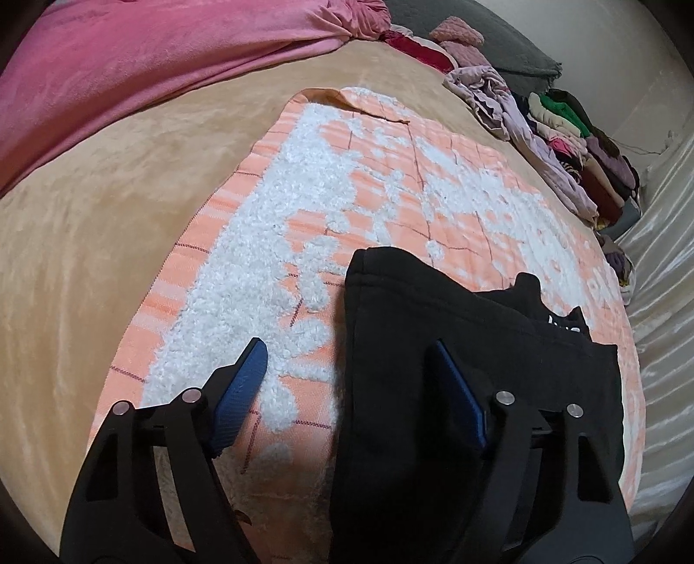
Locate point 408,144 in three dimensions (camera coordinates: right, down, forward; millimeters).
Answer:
(73, -157, 284)

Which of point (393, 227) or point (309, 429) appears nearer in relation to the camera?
point (309, 429)

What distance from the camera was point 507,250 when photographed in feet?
0.815

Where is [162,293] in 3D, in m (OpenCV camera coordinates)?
(-0.093, 0.009, 0.111)

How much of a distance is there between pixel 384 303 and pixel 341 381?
0.045 metres

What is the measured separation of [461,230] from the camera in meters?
0.231

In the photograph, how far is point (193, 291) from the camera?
118 millimetres

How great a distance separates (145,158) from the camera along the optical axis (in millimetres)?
151

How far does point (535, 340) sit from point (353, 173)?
0.192 meters

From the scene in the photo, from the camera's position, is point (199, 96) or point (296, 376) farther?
point (199, 96)

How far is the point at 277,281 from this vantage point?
0.454 ft

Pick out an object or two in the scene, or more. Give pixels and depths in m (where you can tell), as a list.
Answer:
- pink blanket (129, 65)
- orange-and-white bedspread (303, 195): 0.178 m
- tan blanket (87, 260)
- grey pillow (498, 44)
- black garment (433, 313): 0.122 m

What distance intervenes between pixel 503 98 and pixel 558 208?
0.428 metres

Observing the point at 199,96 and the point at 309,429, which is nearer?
the point at 309,429

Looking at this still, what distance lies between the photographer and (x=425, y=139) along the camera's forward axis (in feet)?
1.047

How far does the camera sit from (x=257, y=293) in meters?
0.131

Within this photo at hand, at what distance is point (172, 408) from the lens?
0.060m

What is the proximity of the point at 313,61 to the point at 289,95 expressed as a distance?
9.46 inches
